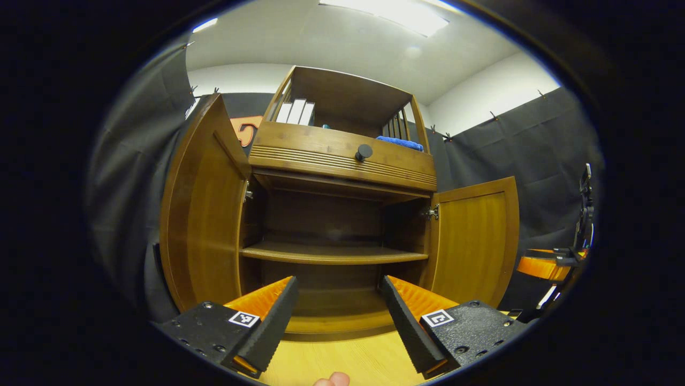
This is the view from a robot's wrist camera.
1. Compute the depth of the spot at pixel (285, 238) in camera coordinates. Measure in cm.
approx. 70.8 centimeters
2. Please compute the straight-line distance between the spot at pixel (366, 213) and the spot at pixel (463, 149). Measure in cm.
approx. 105.1 centimeters
3. Would the spot at pixel (456, 168) be farther from the viewpoint than the spot at pixel (338, 69)? Return a boolean.
false
4. How much distance separates the camera from the spot at pixel (295, 128)? Measure in cm.
approx. 43.4 centimeters
5. is the spot at pixel (463, 149) behind the spot at pixel (366, 213) depth-wise
Return a boolean.
true
6. I want to know how far the spot at pixel (446, 105) is from the spot at pixel (285, 238). Measure in cm.
approx. 260.9 centimeters
7. depth from camera for the spot at pixel (446, 105)
Measure in cm.
approx. 175.8 centimeters
8. Can you estimate how far the spot at pixel (295, 128) is from the spot at pixel (456, 168)? Measure in cm.
approx. 126.6 centimeters
